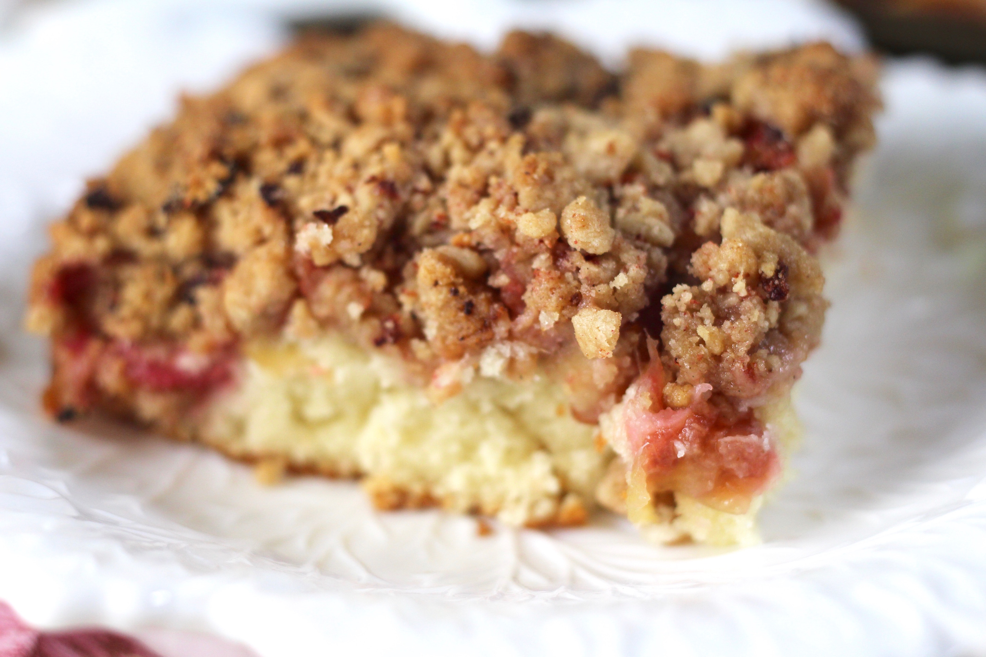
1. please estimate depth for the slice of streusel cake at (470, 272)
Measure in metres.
That's 0.115 metres.
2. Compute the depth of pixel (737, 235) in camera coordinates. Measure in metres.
I'd estimate 0.112 metres.
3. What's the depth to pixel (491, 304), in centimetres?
11.5 centimetres, roughly.
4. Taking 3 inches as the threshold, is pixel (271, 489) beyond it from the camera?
yes
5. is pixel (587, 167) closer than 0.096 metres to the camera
no
